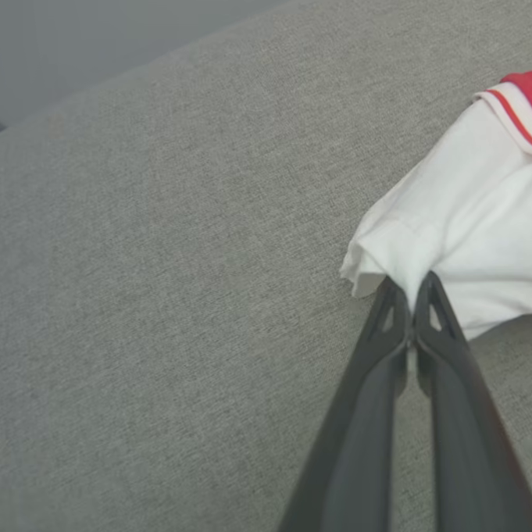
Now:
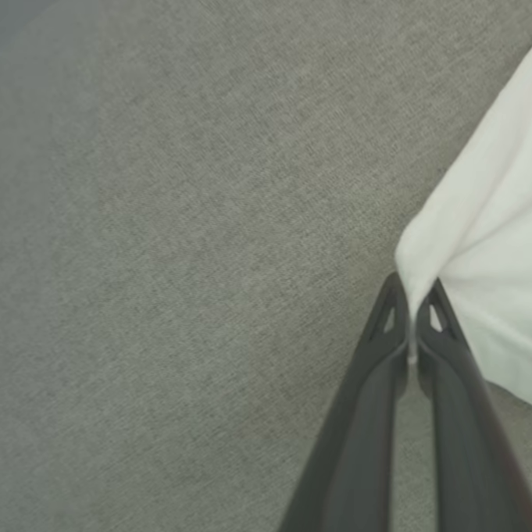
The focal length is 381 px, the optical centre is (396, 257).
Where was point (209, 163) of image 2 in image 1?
[242, 203]
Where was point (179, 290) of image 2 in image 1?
[189, 308]
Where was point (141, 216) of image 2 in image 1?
[170, 239]
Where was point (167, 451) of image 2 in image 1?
[137, 468]
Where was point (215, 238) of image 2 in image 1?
[233, 266]
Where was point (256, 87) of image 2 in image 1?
[294, 150]
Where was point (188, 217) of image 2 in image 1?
[213, 245]
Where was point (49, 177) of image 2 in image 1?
[95, 198]
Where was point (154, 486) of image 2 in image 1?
[113, 506]
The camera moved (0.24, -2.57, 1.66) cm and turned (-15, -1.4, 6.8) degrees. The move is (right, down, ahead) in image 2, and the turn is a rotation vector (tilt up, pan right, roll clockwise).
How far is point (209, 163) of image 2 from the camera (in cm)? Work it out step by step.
Match in image 1: (242, 203)
Lens distortion: small
With the camera's turn undone = (242, 203) rotated by (15, 1.4, -6.8) degrees = (231, 116)
Disparity in y = 116 - 163 = -47 px
Pixels from centre = 116 - 257 = -141 px
Depth = (focal length * move down - pixels from centre * move ahead) / disparity = (381 * (-2.57) - (-141) * 1.66) / (-47) = (-979.17 - (-234.06)) / (-47) = -745.11 / (-47) = 15.9 cm
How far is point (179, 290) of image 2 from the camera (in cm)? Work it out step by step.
Match in image 1: (189, 308)
Lens distortion: small
With the camera's turn undone = (189, 308) rotated by (15, 1.4, -6.8) degrees = (204, 231)
Disparity in y = 231 - 290 = -59 px
Pixels from centre = 231 - 257 = -26 px
Depth = (focal length * move down - pixels from centre * move ahead) / disparity = (381 * (-2.57) - (-26) * 1.66) / (-59) = (-979.17 - (-43.16)) / (-59) = -936.01 / (-59) = 15.9 cm
